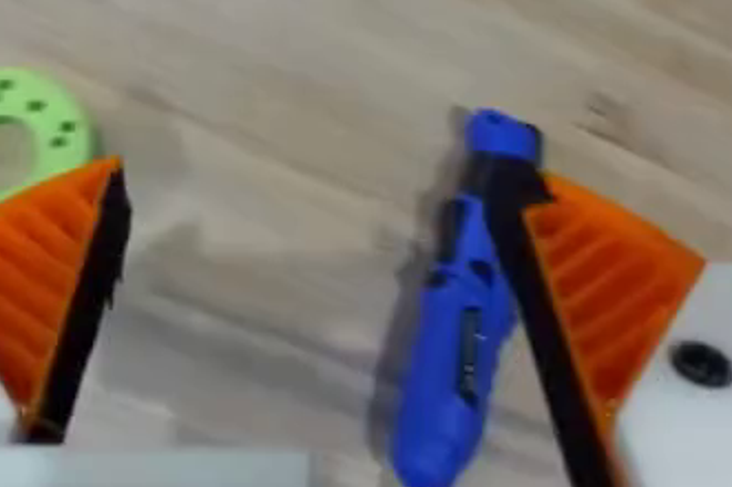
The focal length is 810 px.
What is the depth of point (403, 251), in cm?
45.4
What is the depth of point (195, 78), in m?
0.443
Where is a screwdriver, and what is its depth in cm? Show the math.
Location: (467, 295)
Endpoints: (420, 314), (510, 335)
Size in the image = √((510 − 420)² + (335 − 314)²) = 92 px
True size ≈ 4.9 cm
Distance = focal length × true size ÷ size in the image = 810 × 4.9 ÷ 92 = 43.1 cm
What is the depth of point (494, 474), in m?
0.450
